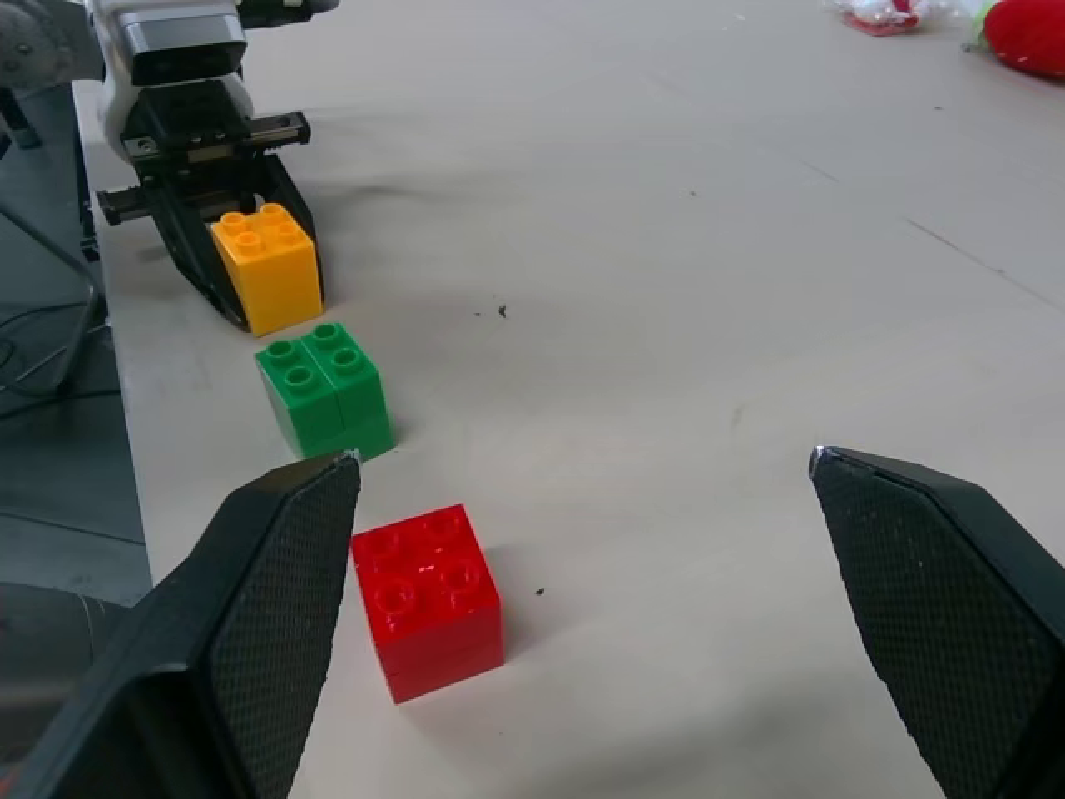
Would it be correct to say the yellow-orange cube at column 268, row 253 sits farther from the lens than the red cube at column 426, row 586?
yes
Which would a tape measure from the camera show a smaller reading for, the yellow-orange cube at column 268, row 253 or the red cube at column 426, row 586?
the red cube
